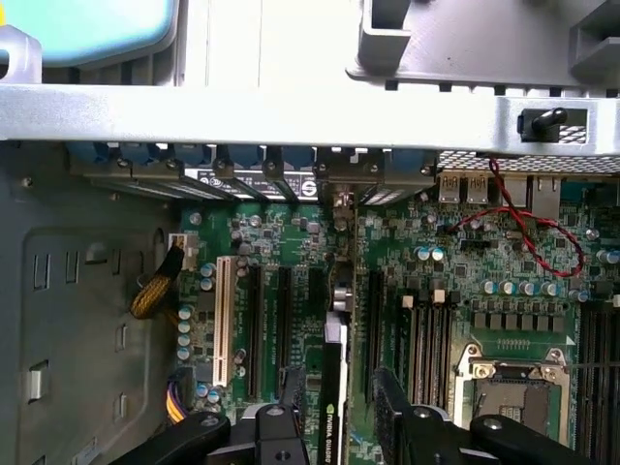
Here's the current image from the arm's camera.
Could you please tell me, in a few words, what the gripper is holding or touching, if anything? Nothing clearly; its fingers straddle a graphics card
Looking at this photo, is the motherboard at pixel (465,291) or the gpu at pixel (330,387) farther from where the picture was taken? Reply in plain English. It's the motherboard.
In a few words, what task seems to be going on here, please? Removing or installing a graphics card
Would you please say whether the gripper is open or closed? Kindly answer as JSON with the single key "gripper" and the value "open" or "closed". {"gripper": "open"}
